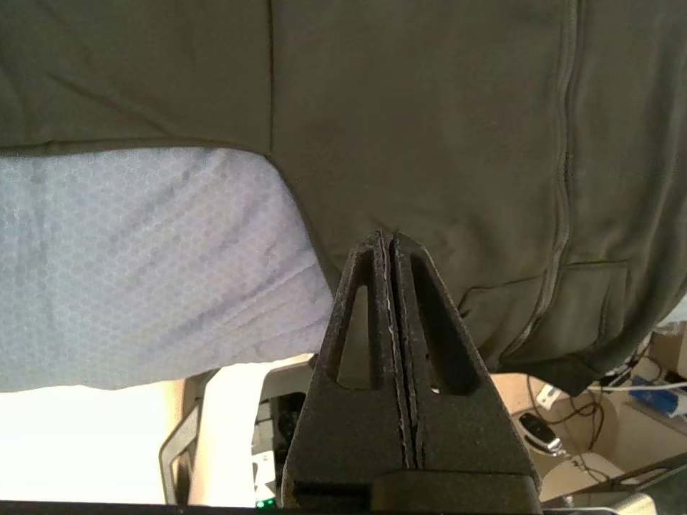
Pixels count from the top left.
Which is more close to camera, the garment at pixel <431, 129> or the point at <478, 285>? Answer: The garment at pixel <431, 129> is closest.
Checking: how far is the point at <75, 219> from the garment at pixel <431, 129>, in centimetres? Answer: roughly 26cm
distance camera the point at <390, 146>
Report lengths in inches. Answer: Close to 14in.
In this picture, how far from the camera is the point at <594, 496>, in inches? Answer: Depth: 19in.
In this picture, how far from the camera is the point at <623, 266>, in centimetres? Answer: That's 49cm.
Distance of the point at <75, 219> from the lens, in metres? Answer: 0.29m from the camera.
